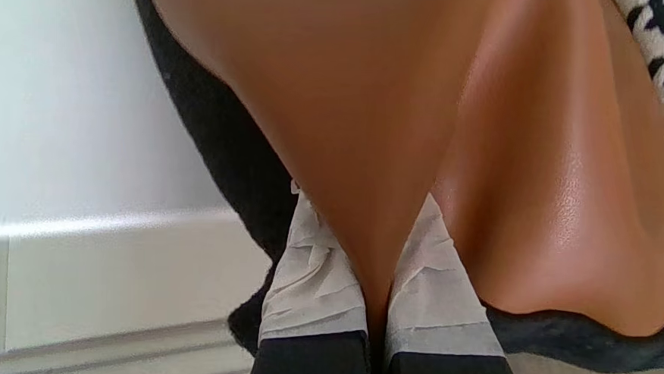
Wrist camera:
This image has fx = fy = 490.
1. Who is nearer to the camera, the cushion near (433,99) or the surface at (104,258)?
cushion near (433,99)
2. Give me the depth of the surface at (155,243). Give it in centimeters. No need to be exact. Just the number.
68
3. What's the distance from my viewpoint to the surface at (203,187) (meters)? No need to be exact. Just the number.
0.28
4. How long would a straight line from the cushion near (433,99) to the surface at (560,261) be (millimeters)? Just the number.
63
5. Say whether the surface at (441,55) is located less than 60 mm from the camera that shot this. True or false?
False.
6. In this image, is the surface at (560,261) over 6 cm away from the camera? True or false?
True.
